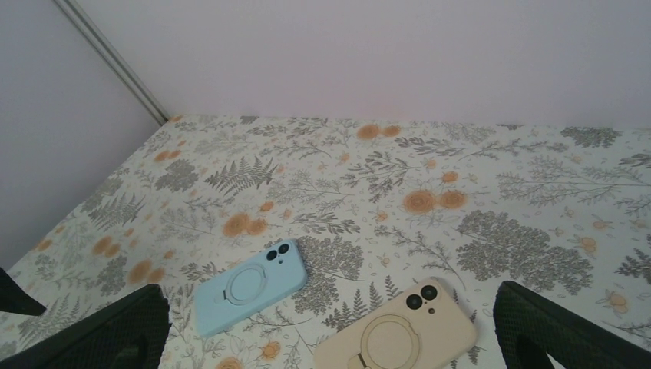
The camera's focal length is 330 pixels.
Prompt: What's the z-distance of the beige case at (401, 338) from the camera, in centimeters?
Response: About 31.4 cm

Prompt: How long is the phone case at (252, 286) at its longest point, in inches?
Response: About 5.9 in

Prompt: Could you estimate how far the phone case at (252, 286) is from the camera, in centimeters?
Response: About 41.4 cm

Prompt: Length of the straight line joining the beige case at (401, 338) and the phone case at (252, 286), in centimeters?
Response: About 19.4 cm

